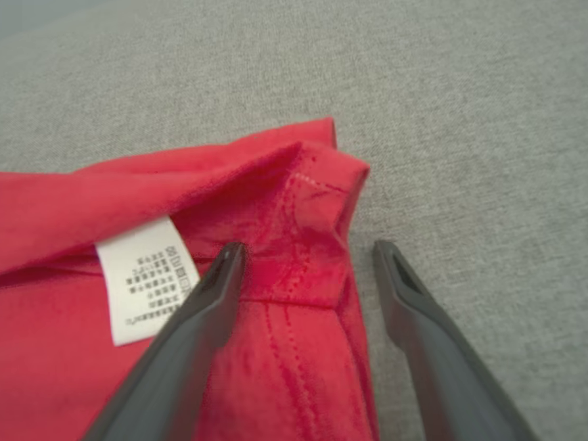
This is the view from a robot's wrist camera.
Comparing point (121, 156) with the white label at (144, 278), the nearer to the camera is the white label at (144, 278).
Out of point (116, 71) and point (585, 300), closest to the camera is point (585, 300).
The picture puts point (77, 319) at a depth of 10.6 cm.
